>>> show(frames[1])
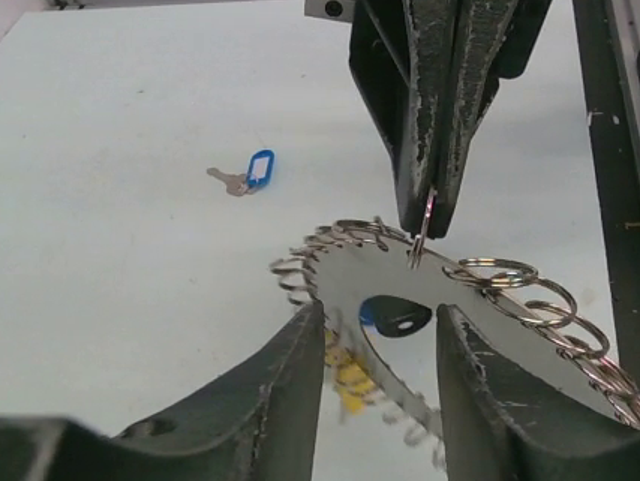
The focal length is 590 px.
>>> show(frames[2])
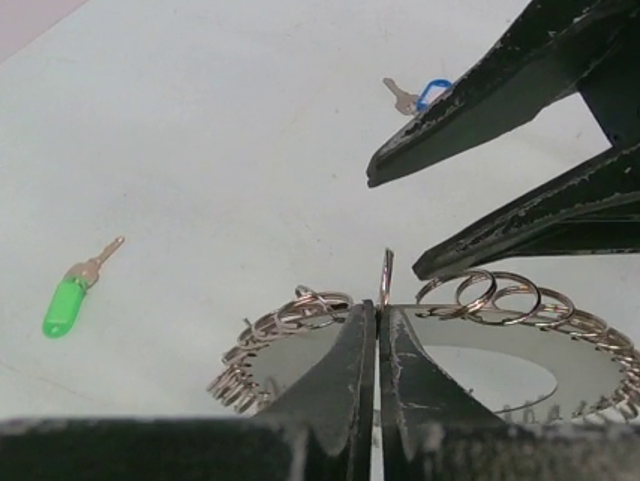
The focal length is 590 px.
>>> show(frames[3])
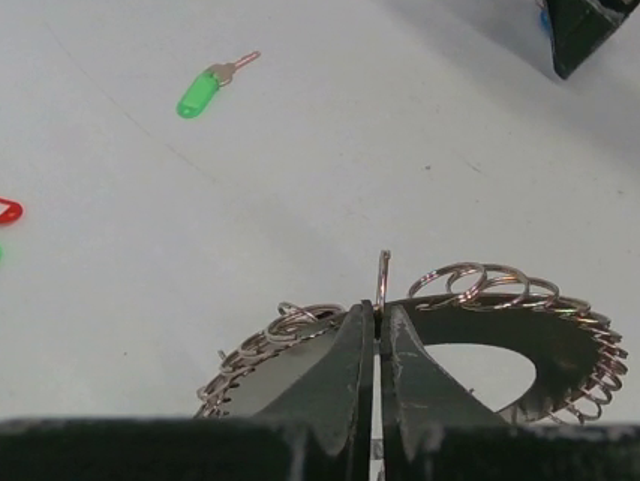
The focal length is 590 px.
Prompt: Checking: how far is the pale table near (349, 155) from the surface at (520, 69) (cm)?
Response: 16.7 cm.

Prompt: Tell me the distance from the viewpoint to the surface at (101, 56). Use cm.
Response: 53.7 cm.

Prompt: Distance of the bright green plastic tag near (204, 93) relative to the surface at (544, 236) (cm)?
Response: 29.6 cm.

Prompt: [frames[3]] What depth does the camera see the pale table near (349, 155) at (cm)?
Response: 45.6 cm.

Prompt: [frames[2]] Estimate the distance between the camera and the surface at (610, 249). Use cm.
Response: 15.9 cm.

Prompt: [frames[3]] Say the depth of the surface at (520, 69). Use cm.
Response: 48.0 cm.

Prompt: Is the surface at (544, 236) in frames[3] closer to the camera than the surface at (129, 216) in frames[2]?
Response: Yes.

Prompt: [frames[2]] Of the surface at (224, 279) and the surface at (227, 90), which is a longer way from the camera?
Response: The surface at (227, 90).

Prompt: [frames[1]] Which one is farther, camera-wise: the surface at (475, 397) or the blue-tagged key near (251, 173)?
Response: The blue-tagged key near (251, 173).

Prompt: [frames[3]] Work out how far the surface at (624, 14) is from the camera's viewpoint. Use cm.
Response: 39.3 cm.

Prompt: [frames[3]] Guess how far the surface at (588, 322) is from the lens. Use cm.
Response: 17.3 cm.

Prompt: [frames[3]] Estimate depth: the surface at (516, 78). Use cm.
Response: 47.6 cm.

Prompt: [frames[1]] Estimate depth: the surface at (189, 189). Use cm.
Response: 55.2 cm.

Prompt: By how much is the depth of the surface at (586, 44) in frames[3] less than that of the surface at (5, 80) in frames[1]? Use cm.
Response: 30.5 cm.

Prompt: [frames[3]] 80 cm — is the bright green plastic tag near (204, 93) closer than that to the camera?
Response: Yes.

